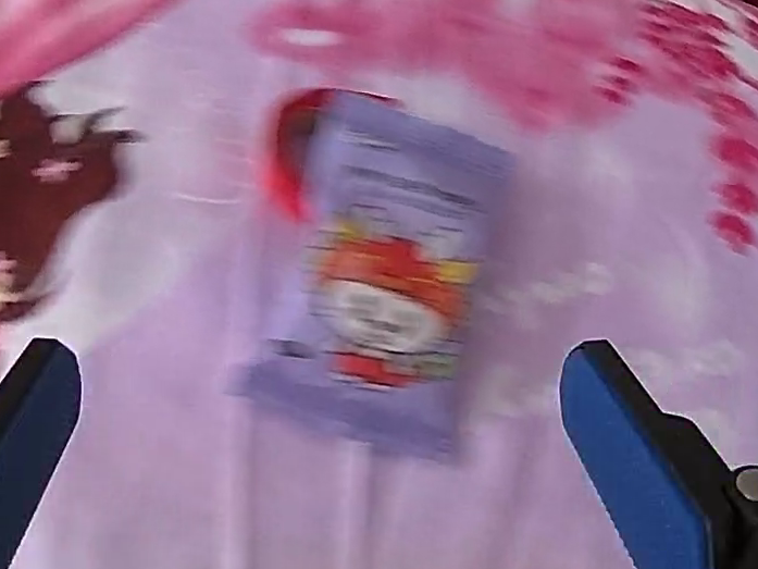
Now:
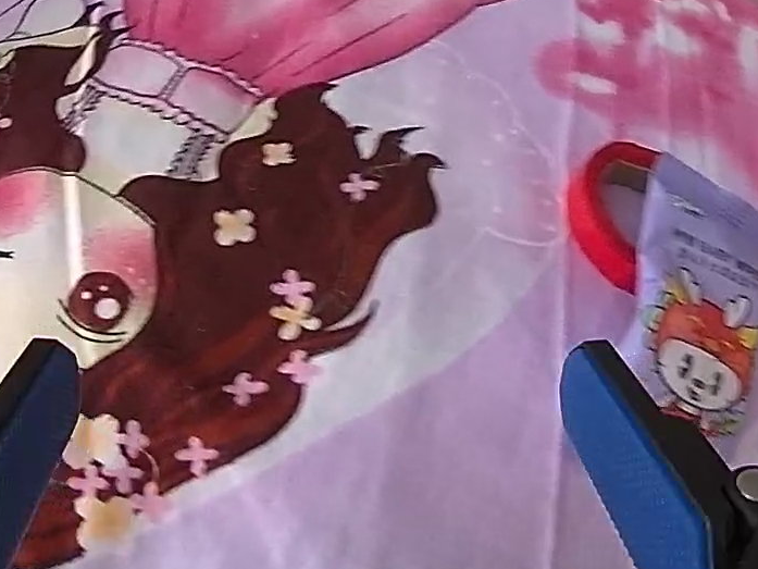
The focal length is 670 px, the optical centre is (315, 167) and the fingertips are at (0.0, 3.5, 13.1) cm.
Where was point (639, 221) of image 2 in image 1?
[305, 163]
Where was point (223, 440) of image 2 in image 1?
out of view
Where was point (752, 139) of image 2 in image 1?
[508, 67]
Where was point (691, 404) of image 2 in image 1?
[375, 348]
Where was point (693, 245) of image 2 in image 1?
[381, 181]
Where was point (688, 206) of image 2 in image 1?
[376, 142]
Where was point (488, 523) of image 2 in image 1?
[165, 475]
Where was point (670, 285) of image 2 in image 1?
[338, 224]
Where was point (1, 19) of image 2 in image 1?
out of view
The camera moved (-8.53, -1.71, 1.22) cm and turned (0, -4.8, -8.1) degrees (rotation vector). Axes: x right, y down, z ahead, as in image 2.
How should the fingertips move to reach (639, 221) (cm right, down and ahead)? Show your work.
Match in image 1: (305, 163)
Lens distortion: too large to triangulate
Estimated depth ≈ 22.0 cm
Right of the camera ≈ 11.6 cm
Down from the camera ≈ 1.9 cm
Offset = (right, down, depth) - fingertips = (11.6, 1.9, 22.0) - (0.0, 3.5, 13.1) = (11.6, -1.6, 8.9) cm
Would the fingertips close on that exact spot? no
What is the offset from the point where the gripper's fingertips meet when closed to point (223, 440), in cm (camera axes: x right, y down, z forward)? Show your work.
Match in image 1: out of view, so can't triangulate
Estimated depth ≈ 16.8 cm
Right of the camera ≈ -2.5 cm
Down from the camera ≈ 7.3 cm
Offset = (right, down, depth) - fingertips = (-2.5, 7.3, 16.8) - (0.0, 3.5, 13.1) = (-2.5, 3.8, 3.7) cm
Would the fingertips close on that exact spot? no
